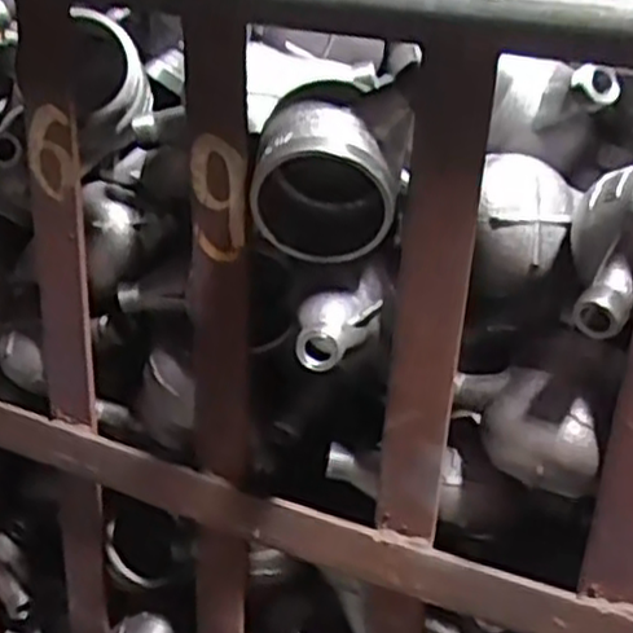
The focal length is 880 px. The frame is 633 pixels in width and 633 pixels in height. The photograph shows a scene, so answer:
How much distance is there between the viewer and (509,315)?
551 mm

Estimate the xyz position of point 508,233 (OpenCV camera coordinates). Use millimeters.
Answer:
(107, -46, 489)

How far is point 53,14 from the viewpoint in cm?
53.1

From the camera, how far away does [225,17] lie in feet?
1.524

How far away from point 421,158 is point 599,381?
0.157m

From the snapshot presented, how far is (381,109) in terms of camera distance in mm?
469

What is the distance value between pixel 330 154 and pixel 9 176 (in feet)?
0.943

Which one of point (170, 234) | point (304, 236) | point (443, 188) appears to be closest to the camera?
point (443, 188)

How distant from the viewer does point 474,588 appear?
0.546m

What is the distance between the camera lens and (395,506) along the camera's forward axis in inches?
22.03

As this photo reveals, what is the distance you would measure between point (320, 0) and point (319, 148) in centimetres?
7.2

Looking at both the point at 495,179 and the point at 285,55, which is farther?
the point at 285,55

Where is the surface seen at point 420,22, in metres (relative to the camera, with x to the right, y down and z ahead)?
(0.050, -0.141, 0.421)

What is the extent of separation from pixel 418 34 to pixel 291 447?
0.296 meters

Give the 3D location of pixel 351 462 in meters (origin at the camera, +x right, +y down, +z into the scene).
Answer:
(0.023, 0.096, 0.575)

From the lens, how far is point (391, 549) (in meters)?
0.565

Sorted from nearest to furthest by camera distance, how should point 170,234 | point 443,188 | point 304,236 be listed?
point 443,188
point 304,236
point 170,234

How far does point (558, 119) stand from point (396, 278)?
0.141 metres

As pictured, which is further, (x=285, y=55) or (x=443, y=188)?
(x=285, y=55)

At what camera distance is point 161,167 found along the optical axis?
0.608 m

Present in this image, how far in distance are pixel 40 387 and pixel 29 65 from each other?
239mm

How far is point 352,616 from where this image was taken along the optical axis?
2.095ft
